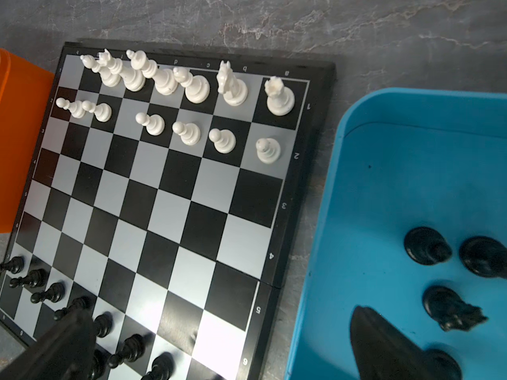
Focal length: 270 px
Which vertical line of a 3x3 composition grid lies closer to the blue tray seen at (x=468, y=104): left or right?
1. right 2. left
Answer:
1.
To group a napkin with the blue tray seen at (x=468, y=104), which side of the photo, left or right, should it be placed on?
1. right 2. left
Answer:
1.
